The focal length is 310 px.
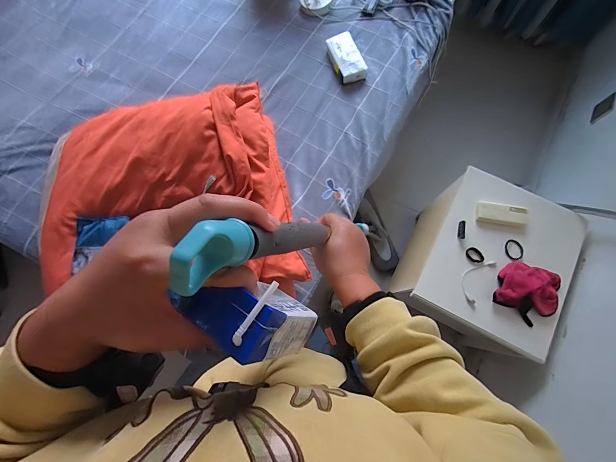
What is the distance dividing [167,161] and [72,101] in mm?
671

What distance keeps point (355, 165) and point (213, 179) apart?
1.559 feet

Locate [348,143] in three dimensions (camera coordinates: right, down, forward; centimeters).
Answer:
(13.7, -29.4, 104.4)

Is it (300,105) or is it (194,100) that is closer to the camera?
(194,100)

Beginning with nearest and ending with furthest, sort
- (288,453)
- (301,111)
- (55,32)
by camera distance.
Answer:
1. (288,453)
2. (301,111)
3. (55,32)

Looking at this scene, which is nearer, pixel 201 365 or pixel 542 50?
pixel 201 365

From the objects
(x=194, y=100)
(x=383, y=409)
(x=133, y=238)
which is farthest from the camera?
(x=194, y=100)

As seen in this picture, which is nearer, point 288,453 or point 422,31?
point 288,453

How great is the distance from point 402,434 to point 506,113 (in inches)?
75.73

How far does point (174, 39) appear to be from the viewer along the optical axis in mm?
1187

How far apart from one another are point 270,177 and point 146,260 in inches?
25.55

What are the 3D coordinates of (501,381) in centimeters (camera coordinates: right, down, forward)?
(65.2, 50.7, 104.0)

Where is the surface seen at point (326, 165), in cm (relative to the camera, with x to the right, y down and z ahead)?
(6.0, -21.4, 100.9)

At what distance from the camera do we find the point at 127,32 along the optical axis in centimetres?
121.5

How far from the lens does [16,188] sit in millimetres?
1015

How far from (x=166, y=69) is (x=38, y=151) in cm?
51.9

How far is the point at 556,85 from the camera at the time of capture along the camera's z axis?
152.8 cm

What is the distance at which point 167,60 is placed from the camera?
1.170 metres

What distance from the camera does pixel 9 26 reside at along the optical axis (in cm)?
123.1

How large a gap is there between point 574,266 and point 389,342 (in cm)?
91.7

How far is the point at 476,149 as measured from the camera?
5.704 ft

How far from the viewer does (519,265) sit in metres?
0.883

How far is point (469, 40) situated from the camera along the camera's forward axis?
162.1 centimetres
